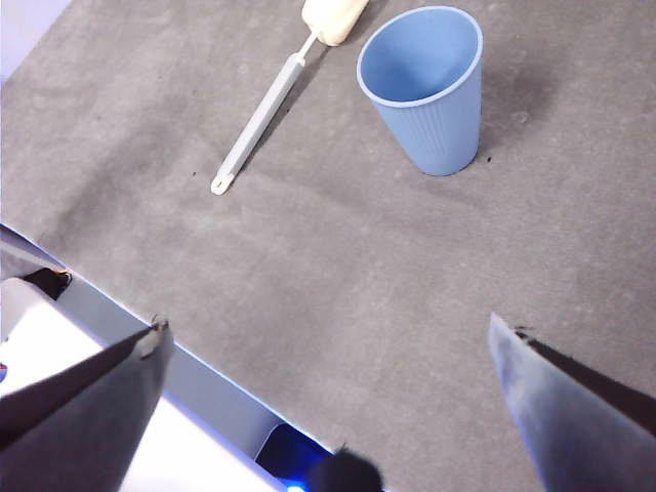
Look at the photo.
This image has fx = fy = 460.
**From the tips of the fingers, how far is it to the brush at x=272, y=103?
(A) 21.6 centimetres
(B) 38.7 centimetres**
(B) 38.7 centimetres

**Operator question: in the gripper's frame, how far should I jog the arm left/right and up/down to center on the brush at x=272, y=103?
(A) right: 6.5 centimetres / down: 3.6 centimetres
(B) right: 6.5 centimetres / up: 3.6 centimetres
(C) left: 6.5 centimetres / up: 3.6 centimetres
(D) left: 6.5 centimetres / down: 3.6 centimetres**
(C) left: 6.5 centimetres / up: 3.6 centimetres

